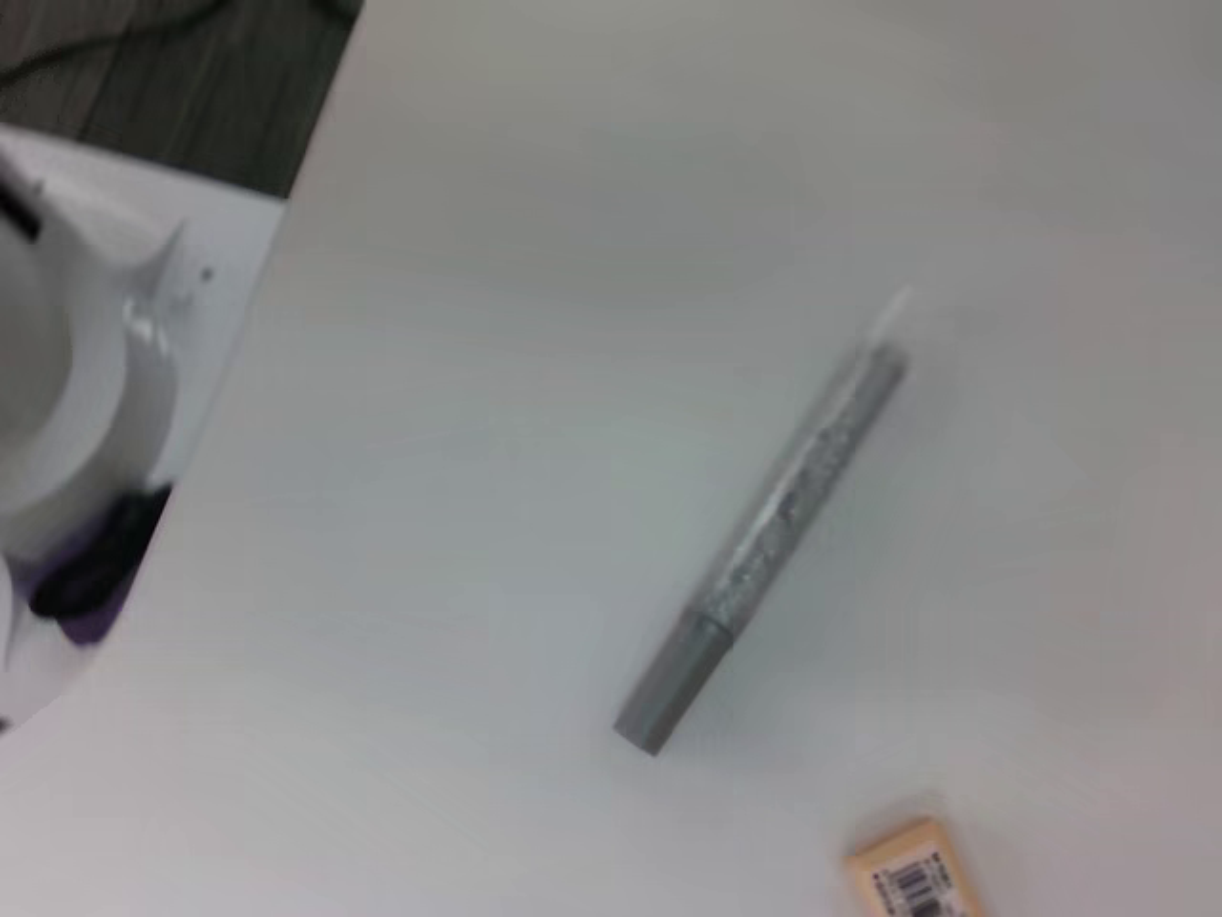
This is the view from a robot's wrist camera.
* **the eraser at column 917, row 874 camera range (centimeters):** 25.9
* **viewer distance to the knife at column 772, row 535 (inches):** 10.6
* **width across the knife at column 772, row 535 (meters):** 0.013
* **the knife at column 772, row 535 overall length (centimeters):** 11.9
